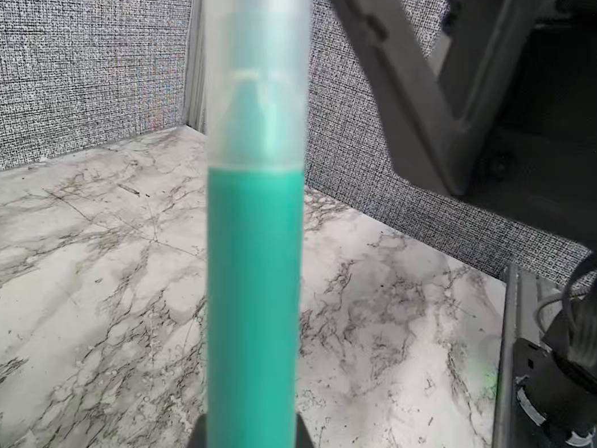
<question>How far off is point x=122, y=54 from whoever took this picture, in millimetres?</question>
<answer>687</answer>
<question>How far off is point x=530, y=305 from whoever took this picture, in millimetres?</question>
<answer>622</answer>
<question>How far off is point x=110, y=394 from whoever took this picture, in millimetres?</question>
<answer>316</answer>
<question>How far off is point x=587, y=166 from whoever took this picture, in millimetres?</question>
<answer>97</answer>
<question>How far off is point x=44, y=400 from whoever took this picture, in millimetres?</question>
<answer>292</answer>
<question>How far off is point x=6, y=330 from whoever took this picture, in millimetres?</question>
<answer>327</answer>
